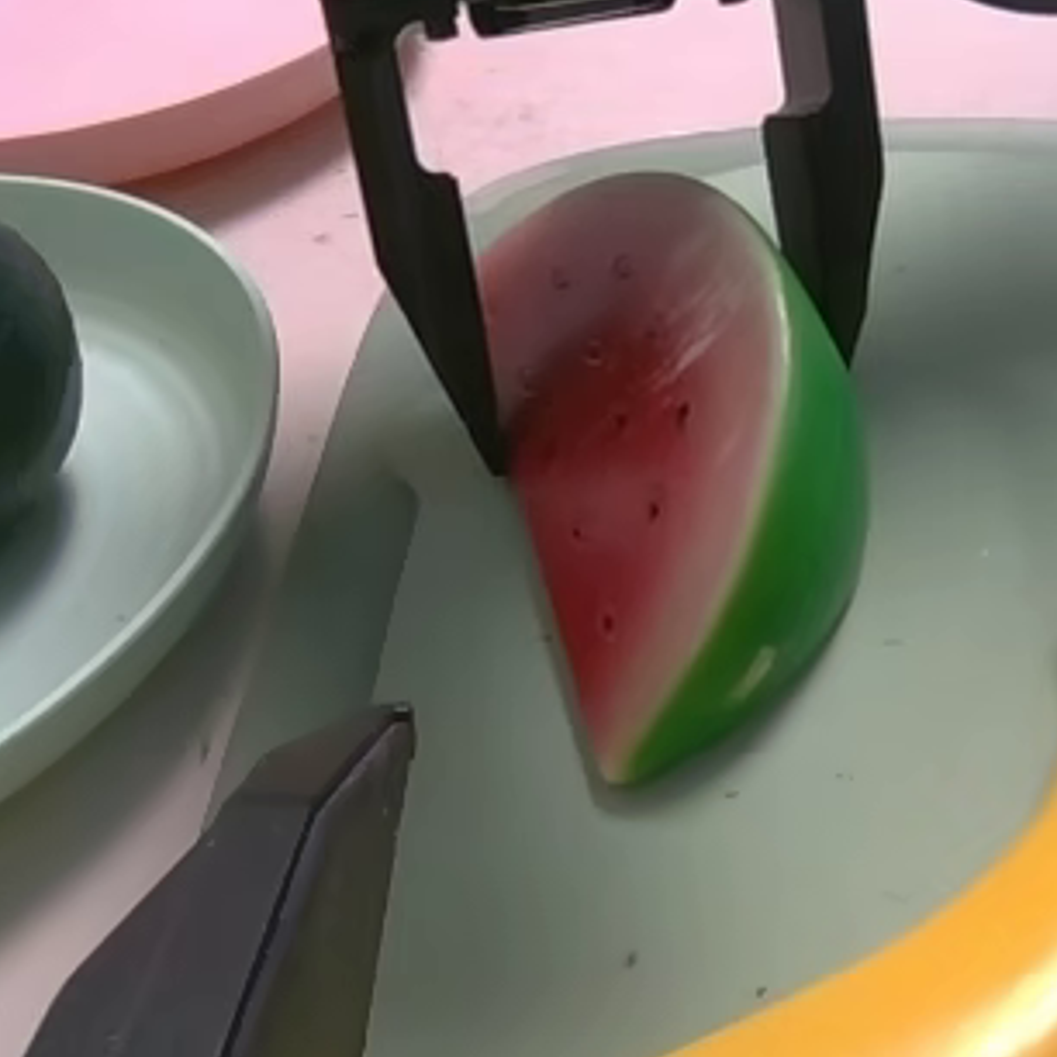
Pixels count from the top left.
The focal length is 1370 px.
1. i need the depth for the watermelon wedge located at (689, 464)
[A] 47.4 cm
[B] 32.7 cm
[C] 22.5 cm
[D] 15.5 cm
[C] 22.5 cm
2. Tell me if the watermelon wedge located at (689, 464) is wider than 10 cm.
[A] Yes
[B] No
[B] No
